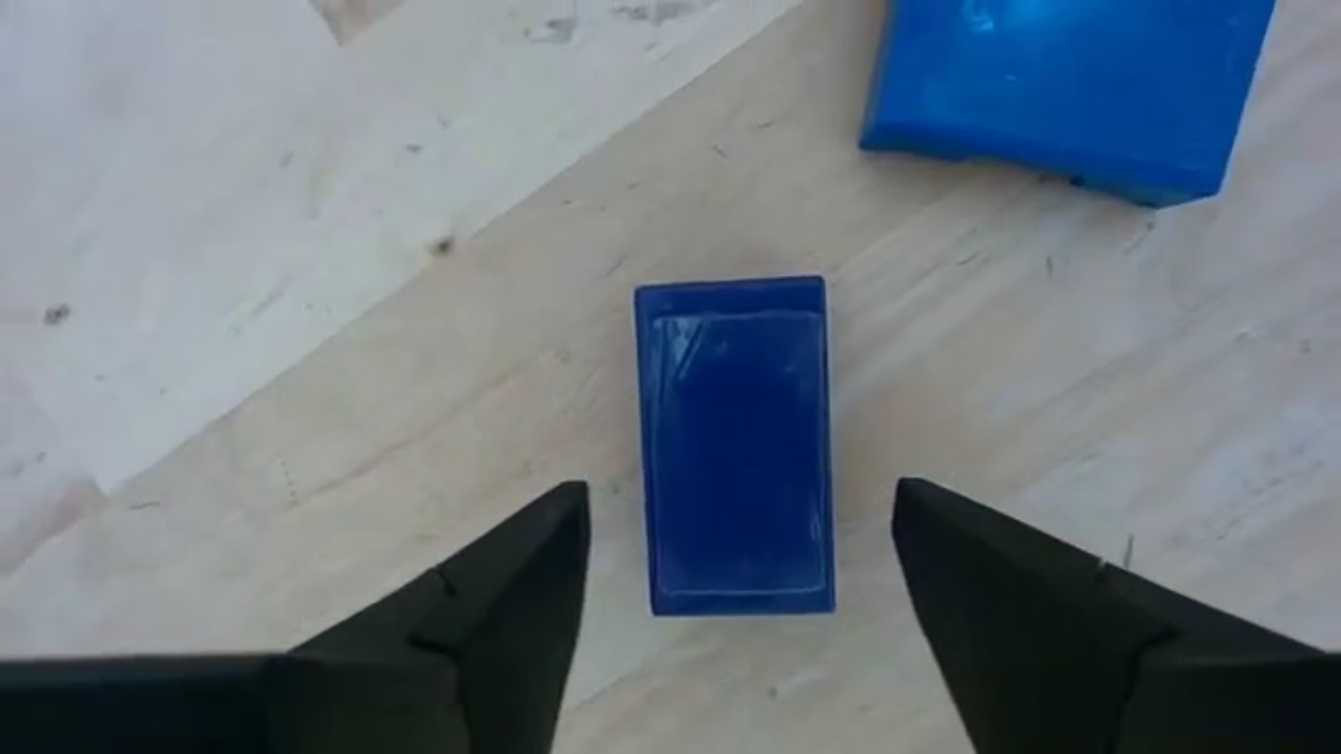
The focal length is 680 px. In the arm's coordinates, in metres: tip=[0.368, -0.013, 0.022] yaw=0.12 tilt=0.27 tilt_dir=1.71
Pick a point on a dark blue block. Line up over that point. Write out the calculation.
Dark blue block: at (734, 355)
Going straight down, the gripper lands at: (733, 484)
Gap right in the image ~ 0.000 m
Gap up in the image ~ 0.023 m
Image right, in the arm's axes = (cos(yaw), sin(yaw)) = (cos(0.12), sin(0.12)) = (0.993, 0.120)
Image up, in the arm's axes = (-sin(yaw), cos(yaw)) = (-0.120, 0.993)
Move = gap right * image right + gap up * image up = 0.000 * (0.993, 0.120) + 0.023 * (-0.120, 0.993) = (-0.003, 0.023) m
New position = tip + move = (0.368, -0.013) + (-0.003, 0.023) = (0.365, 0.010) m
Distance to move = sqrt((-0.003)**2 + 0.023**2) = 0.023 m
Already lined up (within 0.02 m)? 0.023 >= 0.02, so no
